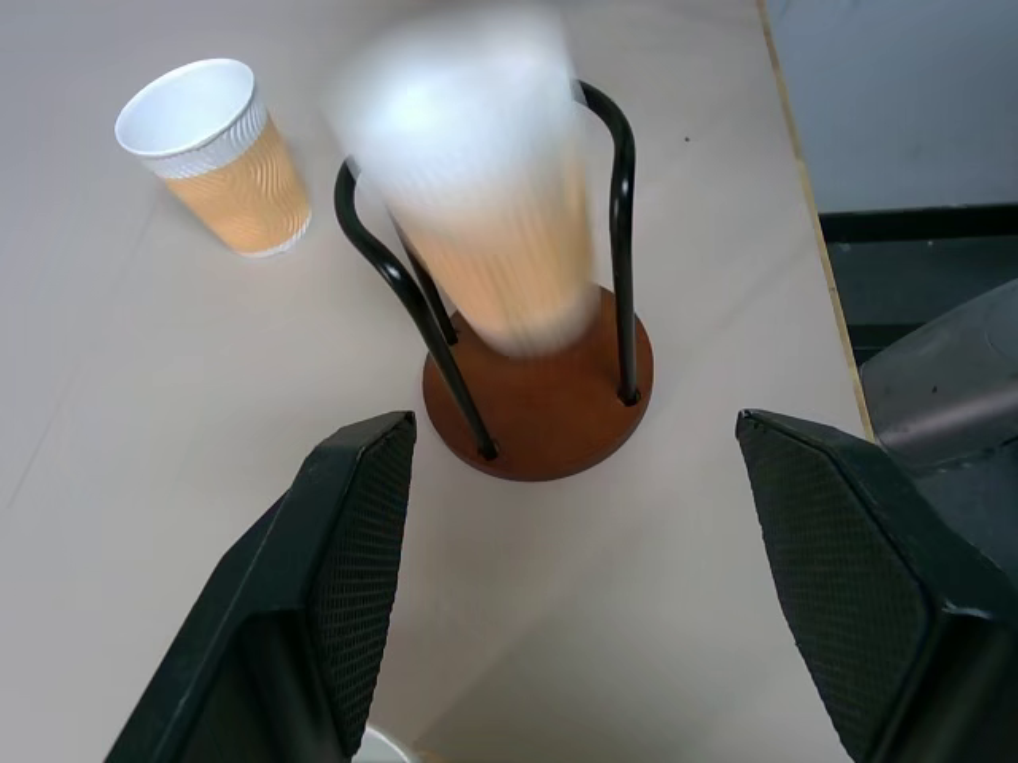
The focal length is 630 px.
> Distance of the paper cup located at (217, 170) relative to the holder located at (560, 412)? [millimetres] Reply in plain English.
Going straight from the holder located at (560, 412) to the paper cup located at (217, 170) covers 208 millimetres.
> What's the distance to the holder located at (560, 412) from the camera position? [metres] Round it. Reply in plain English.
The distance between the lens and the holder located at (560, 412) is 0.27 metres.
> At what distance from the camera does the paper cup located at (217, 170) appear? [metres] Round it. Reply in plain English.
In this image, the depth of the paper cup located at (217, 170) is roughly 0.31 metres.
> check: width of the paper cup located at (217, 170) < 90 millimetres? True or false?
True.
